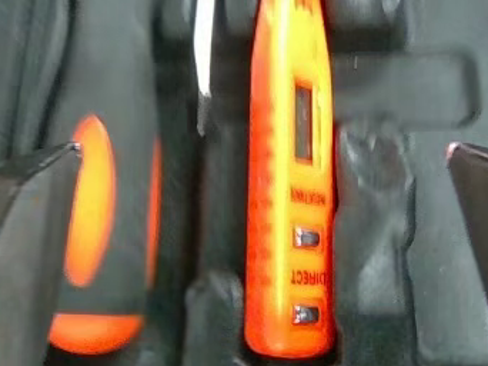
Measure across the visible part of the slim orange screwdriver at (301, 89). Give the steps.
Physical size ≈ 2.0 cm
Edge pixels: (249, 89), (331, 90)
Size in the image = √((331 − 249)² + (90 − 89)²) = 82 px
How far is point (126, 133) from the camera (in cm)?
13.2
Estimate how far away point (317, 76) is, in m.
0.134
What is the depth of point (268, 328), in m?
0.115
